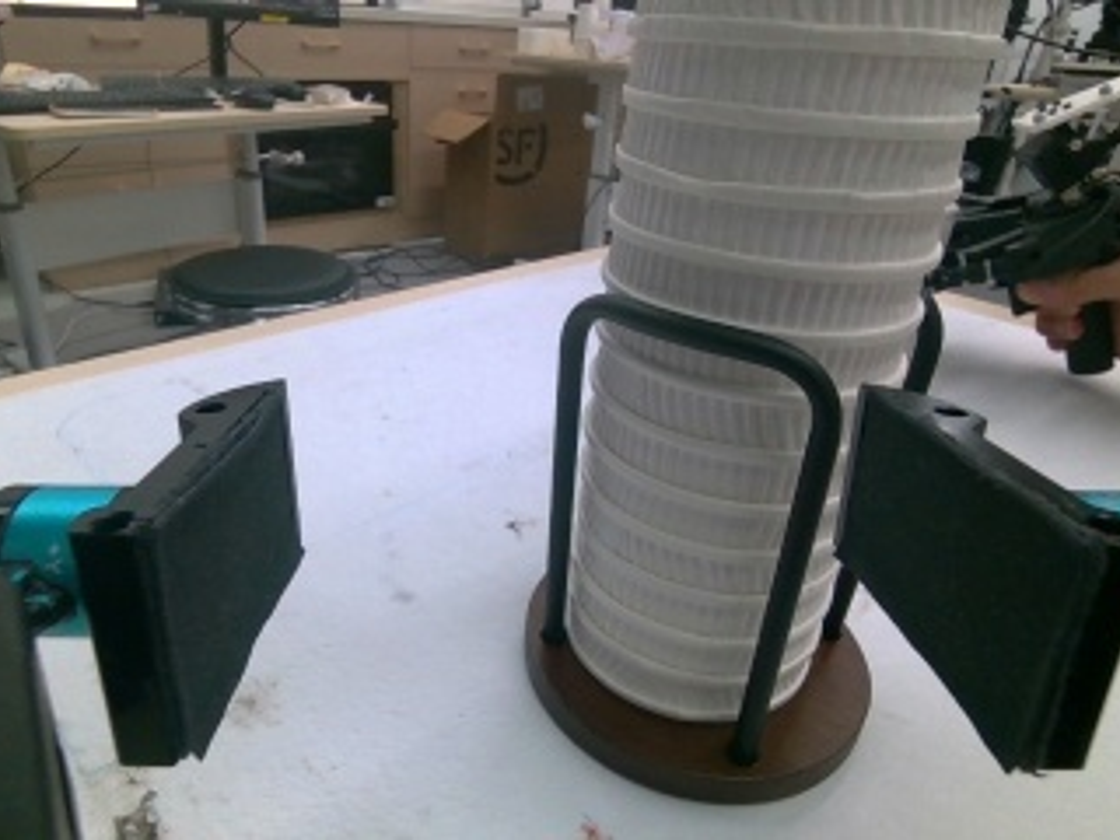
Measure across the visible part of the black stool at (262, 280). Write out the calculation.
True span ≈ 32.2 cm
Edge pixels: (159, 298), (353, 266)
Apparent span = sqrt((353 - 159)^2 + (298 - 266)^2) = 197 px
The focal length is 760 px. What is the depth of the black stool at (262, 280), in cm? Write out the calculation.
Depth = focal length * true span / apparent span = 760 * 32.2 / 197 = 124.2 cm
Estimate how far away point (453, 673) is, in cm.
23.6
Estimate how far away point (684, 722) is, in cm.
21.0
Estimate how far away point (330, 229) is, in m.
2.76
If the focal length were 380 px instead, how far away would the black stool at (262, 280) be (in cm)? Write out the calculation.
Depth = focal length * true span / apparent span = 380 * 32.2 / 197 = 62.1 cm
